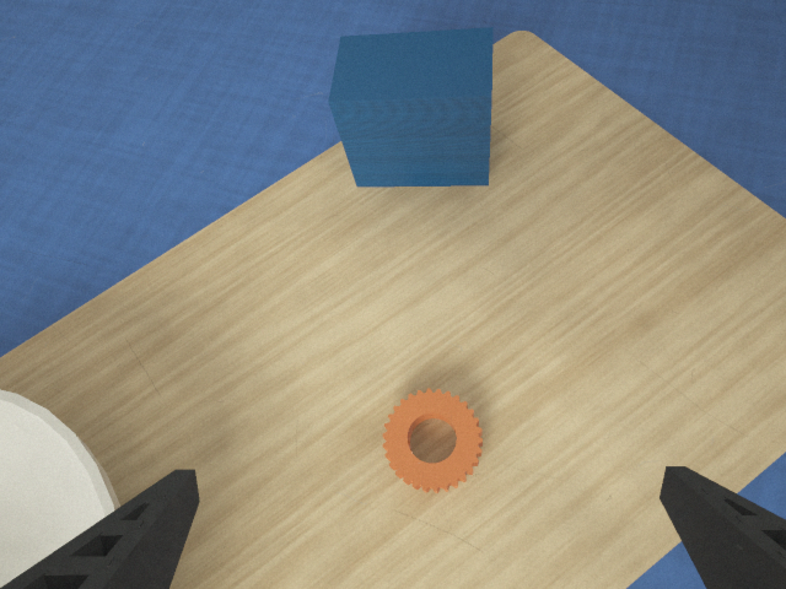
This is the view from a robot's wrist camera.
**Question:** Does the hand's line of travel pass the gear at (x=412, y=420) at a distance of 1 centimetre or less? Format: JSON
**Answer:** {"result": false}

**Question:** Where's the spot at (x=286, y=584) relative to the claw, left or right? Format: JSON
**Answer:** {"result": "left"}

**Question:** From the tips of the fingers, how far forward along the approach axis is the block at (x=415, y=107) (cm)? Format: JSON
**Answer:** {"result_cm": 10.2}

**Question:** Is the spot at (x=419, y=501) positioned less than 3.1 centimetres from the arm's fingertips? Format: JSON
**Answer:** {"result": false}

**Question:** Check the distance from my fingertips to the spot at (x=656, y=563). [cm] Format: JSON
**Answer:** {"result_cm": 9.2}

